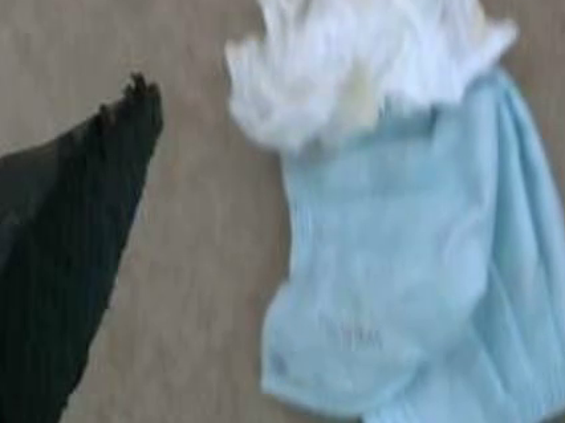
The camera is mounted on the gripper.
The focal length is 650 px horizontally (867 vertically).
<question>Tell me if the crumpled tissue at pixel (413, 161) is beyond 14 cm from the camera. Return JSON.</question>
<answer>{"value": true}</answer>
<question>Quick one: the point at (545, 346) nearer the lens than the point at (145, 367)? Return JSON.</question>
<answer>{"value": true}</answer>
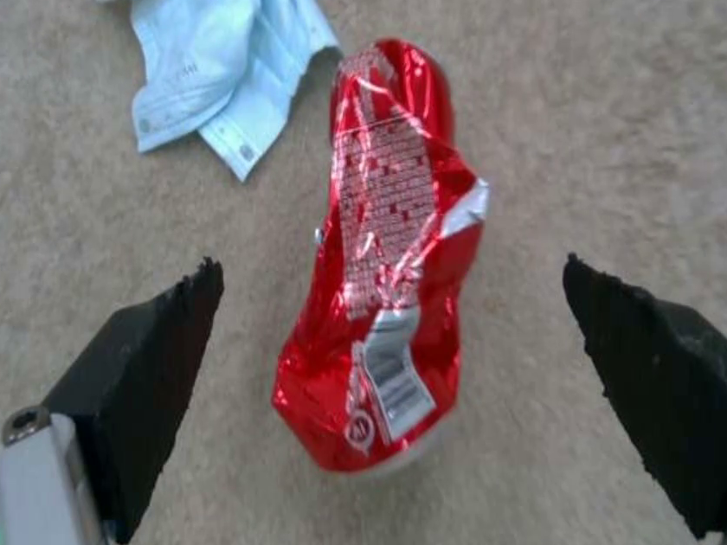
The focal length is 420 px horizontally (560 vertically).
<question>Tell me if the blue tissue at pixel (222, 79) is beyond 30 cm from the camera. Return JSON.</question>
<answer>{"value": false}</answer>
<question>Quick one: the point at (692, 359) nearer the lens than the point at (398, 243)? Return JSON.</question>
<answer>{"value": true}</answer>
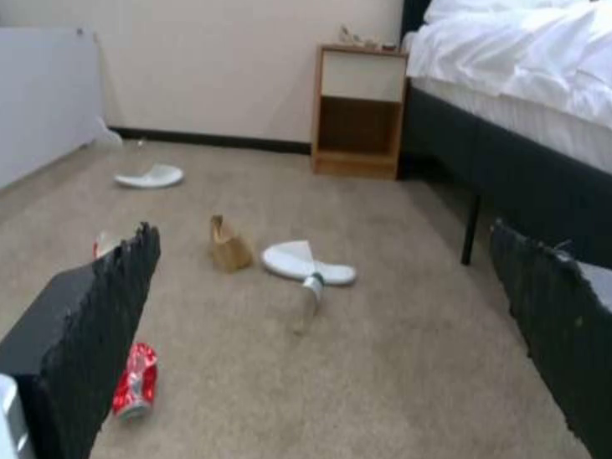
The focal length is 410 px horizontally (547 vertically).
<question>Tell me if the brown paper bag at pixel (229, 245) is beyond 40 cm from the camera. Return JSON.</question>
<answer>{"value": true}</answer>
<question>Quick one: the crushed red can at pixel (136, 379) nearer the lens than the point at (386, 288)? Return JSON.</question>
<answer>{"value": true}</answer>
